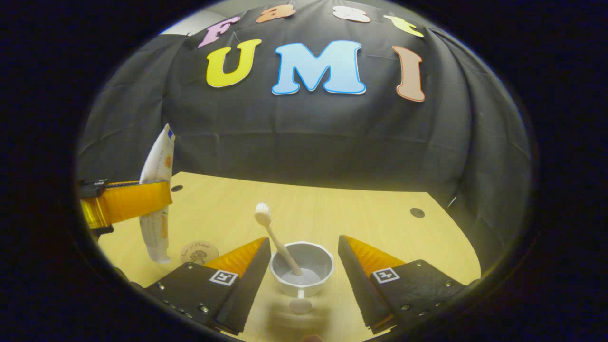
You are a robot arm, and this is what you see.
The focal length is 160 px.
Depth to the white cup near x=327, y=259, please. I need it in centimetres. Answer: 17.8 centimetres.
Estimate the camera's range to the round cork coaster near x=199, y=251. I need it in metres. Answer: 0.237 metres.
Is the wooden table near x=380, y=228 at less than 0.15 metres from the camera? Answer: No.
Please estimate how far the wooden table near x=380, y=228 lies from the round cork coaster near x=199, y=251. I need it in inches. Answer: 17.4 inches.
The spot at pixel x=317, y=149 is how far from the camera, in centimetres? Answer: 59.8 centimetres.
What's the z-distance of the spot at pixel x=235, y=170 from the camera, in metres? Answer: 0.709 metres.
